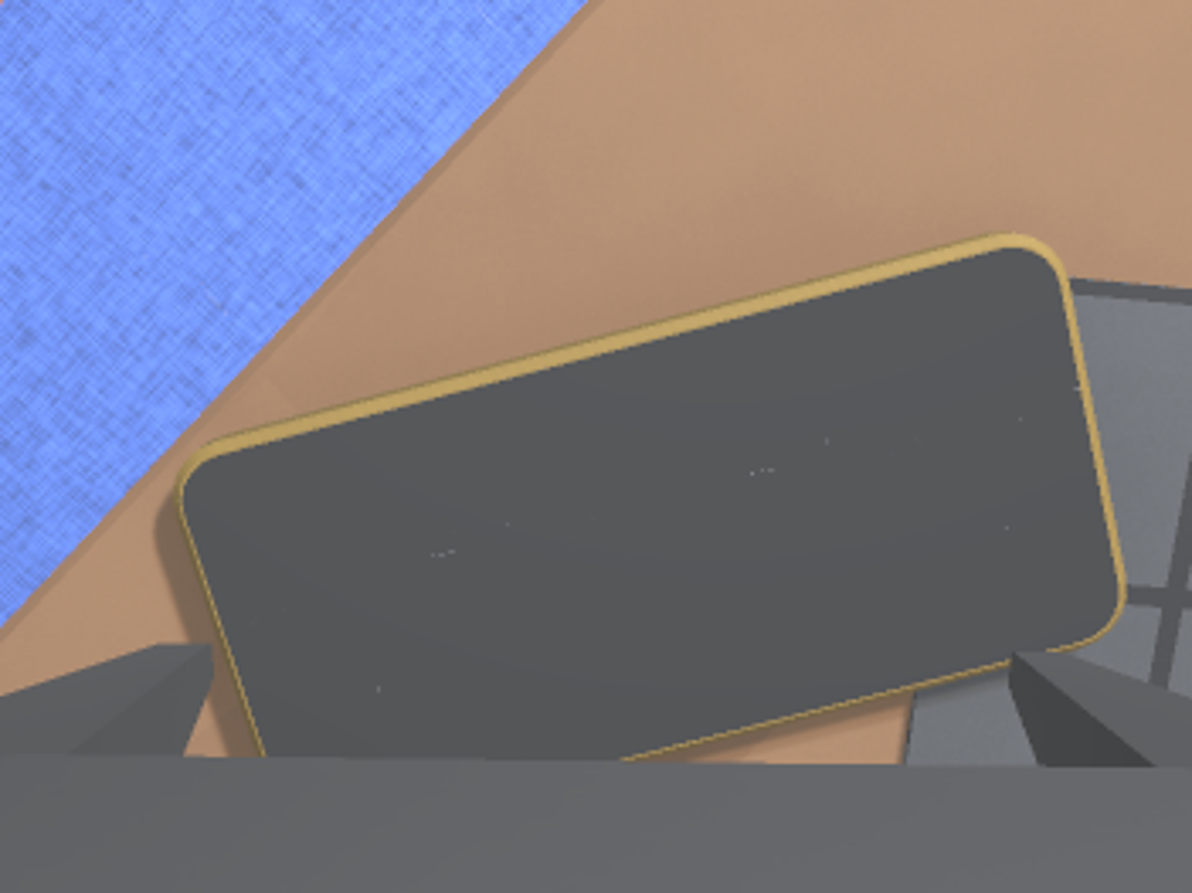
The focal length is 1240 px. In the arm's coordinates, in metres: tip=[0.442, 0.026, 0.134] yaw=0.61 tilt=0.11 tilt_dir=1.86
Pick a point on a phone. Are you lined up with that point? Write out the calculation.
Phone: pixel (670, 524)
Where the gripper would land: (598, 533)
Offset right in the image: about 0.011 m
Offset up in the image: about 0.001 m
Image right, in the arm's axes = (cos(yaw), sin(yaw)) = (cos(0.61), sin(0.61)) = (0.820, 0.573)
Image up, in the arm's axes = (-sin(yaw), cos(yaw)) = (-0.573, 0.820)
Move = offset right * image right + offset up * image up = 0.011 * (0.820, 0.573) + 0.001 * (-0.573, 0.820) = (0.008, 0.007) m
Goal = tip + move = (0.442, 0.026) + (0.008, 0.007) = (0.450, 0.033) m
Length of the move = sqrt(0.008^2 + 0.007^2) = 0.011 m
Lined up (within 0.02 m)? 0.011 < 0.02, so yes
